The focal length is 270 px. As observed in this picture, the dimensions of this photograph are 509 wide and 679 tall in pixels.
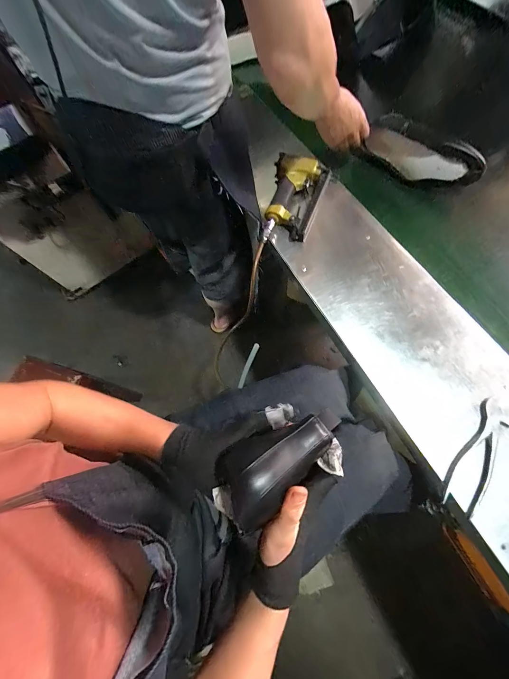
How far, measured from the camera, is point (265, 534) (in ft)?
0.861

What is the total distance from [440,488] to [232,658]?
344mm

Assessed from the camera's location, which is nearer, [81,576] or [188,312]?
[81,576]

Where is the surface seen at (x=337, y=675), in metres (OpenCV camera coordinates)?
(0.286, 1.154, 0.909)

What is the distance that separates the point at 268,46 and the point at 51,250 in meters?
1.182

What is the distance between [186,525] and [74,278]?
4.403ft

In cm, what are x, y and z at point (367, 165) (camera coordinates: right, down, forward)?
(28.6, -44.0, 66.9)

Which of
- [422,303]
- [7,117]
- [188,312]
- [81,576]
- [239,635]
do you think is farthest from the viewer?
[188,312]

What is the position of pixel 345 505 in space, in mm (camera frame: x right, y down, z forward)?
(137, 250, 400)

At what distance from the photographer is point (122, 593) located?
23.1 cm

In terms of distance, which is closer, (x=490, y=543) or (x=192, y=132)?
(x=490, y=543)

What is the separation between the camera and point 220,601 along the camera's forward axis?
1.252ft

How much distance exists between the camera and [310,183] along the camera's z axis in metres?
0.615

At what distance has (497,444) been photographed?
39.7 centimetres

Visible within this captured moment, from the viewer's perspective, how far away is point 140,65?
0.379 meters

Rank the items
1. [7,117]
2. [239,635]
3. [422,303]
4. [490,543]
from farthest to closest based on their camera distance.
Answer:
[7,117] > [422,303] > [490,543] > [239,635]

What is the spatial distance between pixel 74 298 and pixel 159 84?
133.1 cm

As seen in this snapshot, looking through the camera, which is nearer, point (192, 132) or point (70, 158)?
point (192, 132)

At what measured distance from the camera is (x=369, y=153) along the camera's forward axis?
0.657m

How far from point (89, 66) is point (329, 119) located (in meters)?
0.440

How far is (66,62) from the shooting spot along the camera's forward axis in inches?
16.02

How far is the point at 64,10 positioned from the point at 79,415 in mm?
470

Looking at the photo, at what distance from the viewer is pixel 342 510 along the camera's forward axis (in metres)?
0.399
